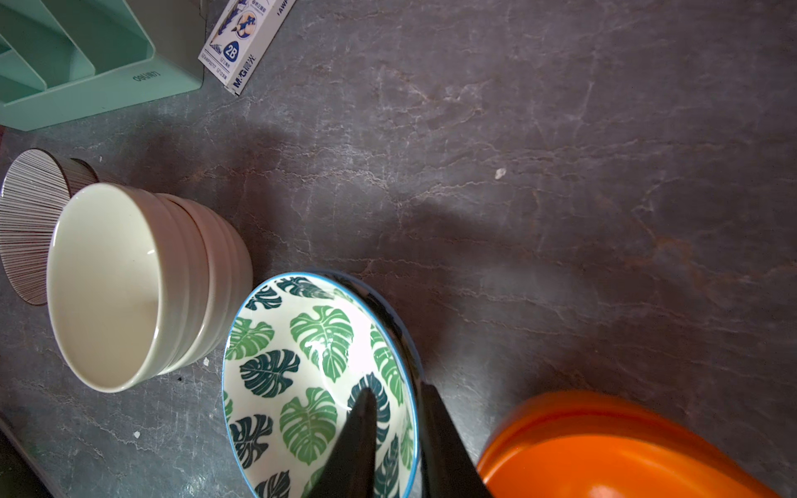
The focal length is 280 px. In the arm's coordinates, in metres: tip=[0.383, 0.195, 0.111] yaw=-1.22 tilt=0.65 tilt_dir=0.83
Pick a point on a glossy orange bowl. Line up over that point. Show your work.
Glossy orange bowl: at (579, 443)
Spot straight below the gripper: (412, 380)
Offset right in the picture ~ 0.059 m
Offset up in the picture ~ -0.013 m
Picture right, in the arm's axes = (cos(yaw), sin(yaw)) = (cos(-1.22), sin(-1.22)) = (0.344, -0.939)
Picture up, in the arm's axes = (-sin(yaw), cos(yaw)) = (0.939, 0.344)
Move = offset right * picture right + offset up * picture up = 0.059 * (0.344, -0.939) + (-0.013) * (0.939, 0.344) = (0.008, -0.060) m
Goal = tip + move = (0.383, 0.195) + (0.008, -0.060) = (0.391, 0.135) m
Length of the move = sqrt(0.008**2 + (-0.060)**2) = 0.061 m
Already lined up (within 0.02 m)? 0.061 >= 0.02, so no
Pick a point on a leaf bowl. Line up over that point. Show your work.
Leaf bowl: at (311, 348)
Spot straight below the gripper: (412, 380)
Offset right in the picture ~ -0.084 m
Offset up in the picture ~ -0.005 m (as if seen from straight overhead; perspective puts the point's pixel above the landing spot)
Picture right, in the arm's axes = (cos(yaw), sin(yaw)) = (cos(-1.22), sin(-1.22)) = (0.344, -0.939)
Picture up, in the arm's axes = (-sin(yaw), cos(yaw)) = (0.939, 0.344)
Move = offset right * picture right + offset up * picture up = -0.084 * (0.344, -0.939) + (-0.005) * (0.939, 0.344) = (-0.034, 0.077) m
Goal = tip + move = (0.383, 0.195) + (-0.034, 0.077) = (0.349, 0.272) m
Length of the move = sqrt((-0.034)**2 + 0.077**2) = 0.084 m
Already lined up (within 0.02 m)? 0.084 >= 0.02, so no
